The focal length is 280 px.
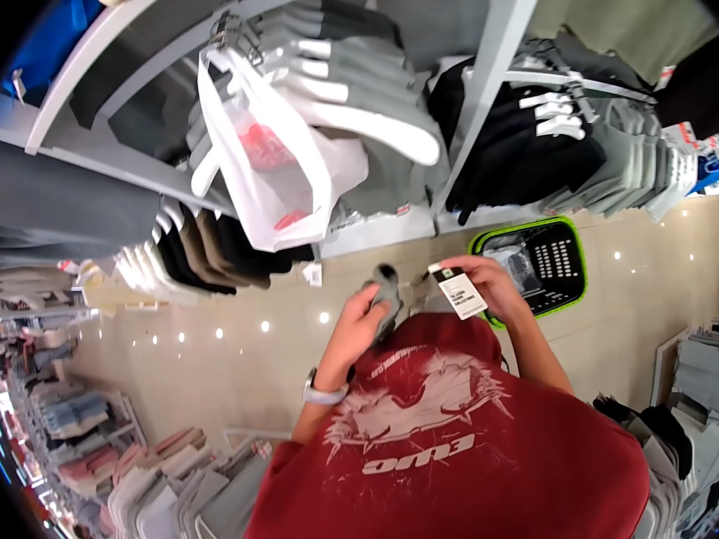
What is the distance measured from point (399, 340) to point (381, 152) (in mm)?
371

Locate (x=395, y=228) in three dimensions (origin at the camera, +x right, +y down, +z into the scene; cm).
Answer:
(17.6, -19.9, 133.1)

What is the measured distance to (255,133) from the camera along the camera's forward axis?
0.314 metres

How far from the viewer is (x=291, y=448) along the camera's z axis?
29.9 centimetres

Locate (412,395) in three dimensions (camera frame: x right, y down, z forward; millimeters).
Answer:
(65, 161, 322)

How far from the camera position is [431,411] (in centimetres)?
28.0

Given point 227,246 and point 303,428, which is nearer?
point 303,428

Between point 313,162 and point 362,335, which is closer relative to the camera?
point 313,162

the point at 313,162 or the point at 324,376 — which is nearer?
the point at 313,162

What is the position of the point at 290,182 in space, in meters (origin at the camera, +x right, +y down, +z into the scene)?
(-0.148, -0.182, 0.551)

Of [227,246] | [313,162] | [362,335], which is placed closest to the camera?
[313,162]

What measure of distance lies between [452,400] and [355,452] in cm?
12.5

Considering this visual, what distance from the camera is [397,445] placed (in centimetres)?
25.1

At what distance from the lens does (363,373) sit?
16.61 inches

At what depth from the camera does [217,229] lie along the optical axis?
0.703 m

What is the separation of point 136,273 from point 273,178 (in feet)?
2.390

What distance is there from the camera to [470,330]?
474 millimetres

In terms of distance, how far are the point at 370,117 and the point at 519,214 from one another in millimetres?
1252

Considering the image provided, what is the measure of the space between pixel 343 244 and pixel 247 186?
1.101m

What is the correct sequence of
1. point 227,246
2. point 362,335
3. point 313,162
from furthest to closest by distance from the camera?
point 227,246, point 362,335, point 313,162

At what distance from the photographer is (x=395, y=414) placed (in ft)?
0.990

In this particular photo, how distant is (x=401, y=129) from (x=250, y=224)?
0.236 metres

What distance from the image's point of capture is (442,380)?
31.4 centimetres
